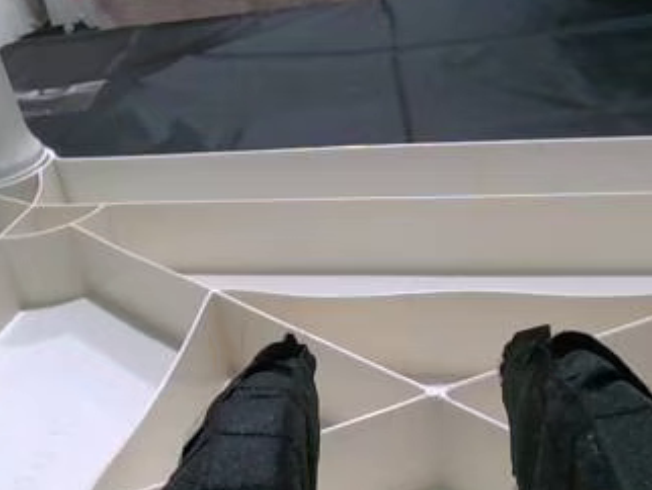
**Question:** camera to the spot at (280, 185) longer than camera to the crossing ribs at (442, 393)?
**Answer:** yes

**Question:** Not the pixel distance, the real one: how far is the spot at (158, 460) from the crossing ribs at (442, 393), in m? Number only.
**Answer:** 0.082

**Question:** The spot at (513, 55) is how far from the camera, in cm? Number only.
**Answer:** 56.7

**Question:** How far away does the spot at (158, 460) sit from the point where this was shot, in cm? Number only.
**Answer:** 22.5

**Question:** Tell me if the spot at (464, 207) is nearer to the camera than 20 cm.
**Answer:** no

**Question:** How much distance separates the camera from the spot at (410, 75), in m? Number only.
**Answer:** 0.556

